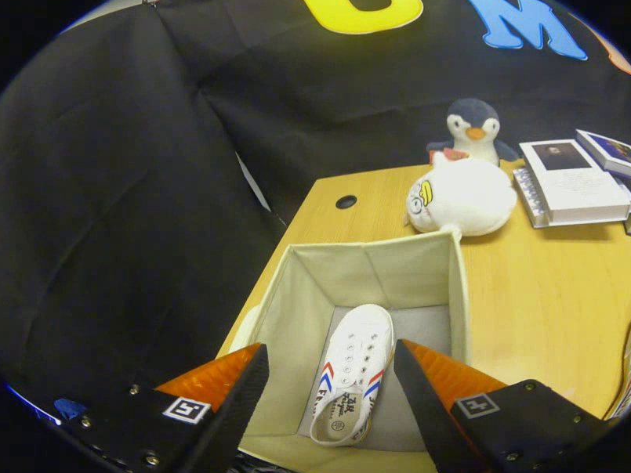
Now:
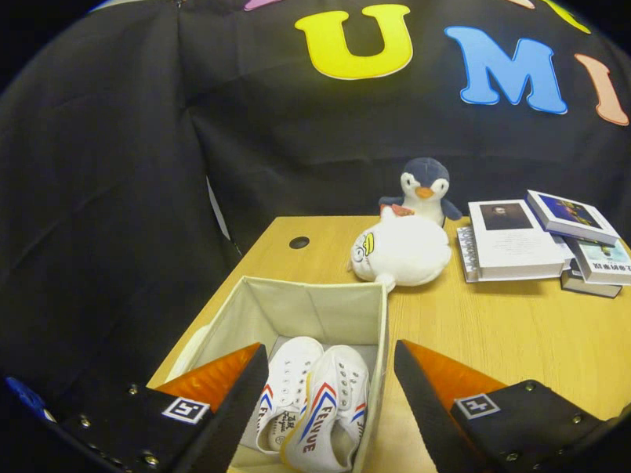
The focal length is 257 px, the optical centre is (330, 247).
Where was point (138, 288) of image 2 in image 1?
[182, 275]
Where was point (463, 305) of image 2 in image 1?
[535, 253]
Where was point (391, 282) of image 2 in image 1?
[458, 231]
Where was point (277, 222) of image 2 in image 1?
[319, 185]
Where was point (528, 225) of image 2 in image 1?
[586, 164]
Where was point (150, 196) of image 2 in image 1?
[178, 180]
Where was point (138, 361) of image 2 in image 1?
[193, 353]
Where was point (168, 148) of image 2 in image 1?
[188, 130]
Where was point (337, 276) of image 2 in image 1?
[394, 231]
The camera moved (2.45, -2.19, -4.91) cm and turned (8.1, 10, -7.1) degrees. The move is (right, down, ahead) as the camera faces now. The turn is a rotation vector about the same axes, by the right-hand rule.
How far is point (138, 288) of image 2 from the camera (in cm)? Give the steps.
Same point in image 1: (182, 275)
Lens distortion: too large to triangulate
Depth by eye: about 65.9 cm
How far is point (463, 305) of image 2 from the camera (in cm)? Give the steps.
Same point in image 1: (535, 253)
Lens distortion: too large to triangulate
Depth by eye: about 41.8 cm
